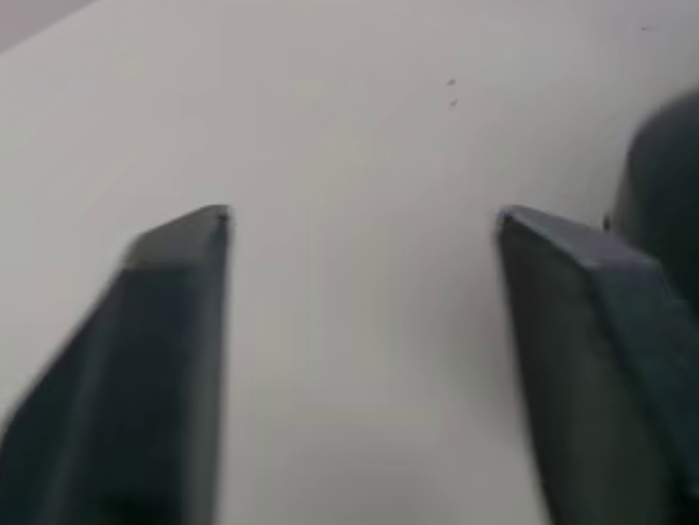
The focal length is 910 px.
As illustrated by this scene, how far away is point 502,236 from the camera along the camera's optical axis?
106 millimetres

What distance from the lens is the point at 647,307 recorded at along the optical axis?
0.076 metres

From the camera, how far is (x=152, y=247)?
85mm

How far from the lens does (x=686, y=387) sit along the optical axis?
0.225 ft

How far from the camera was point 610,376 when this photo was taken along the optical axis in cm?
7.2

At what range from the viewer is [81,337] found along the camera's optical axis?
0.073m

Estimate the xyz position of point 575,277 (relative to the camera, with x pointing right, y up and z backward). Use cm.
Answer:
(2.0, -0.1, -8.1)

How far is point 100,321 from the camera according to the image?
0.242 feet

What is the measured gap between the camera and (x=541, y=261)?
9.1cm

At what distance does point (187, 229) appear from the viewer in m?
0.090
